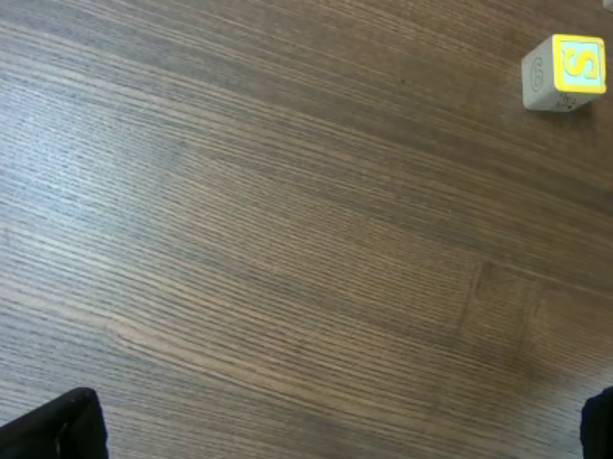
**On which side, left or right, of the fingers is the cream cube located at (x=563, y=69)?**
right

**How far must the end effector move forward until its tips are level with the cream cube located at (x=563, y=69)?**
roughly 7.6 inches

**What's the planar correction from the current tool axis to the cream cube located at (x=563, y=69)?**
right: 4.2 inches / up: 1.4 inches

